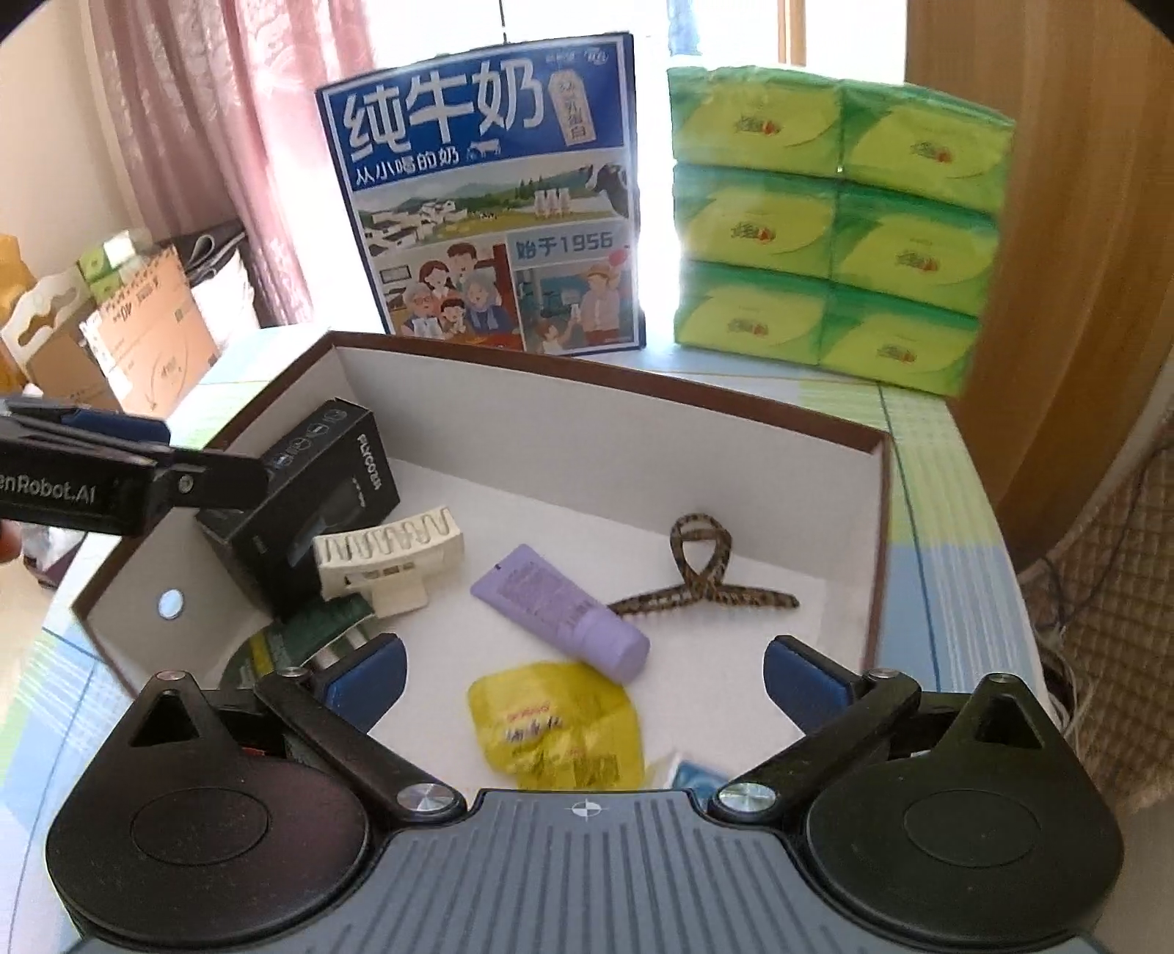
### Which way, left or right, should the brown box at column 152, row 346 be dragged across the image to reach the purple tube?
Right.

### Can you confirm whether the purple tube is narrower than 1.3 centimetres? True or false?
False.

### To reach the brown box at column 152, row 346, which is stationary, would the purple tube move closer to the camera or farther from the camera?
Farther.

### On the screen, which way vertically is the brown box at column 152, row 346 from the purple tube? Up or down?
Up.

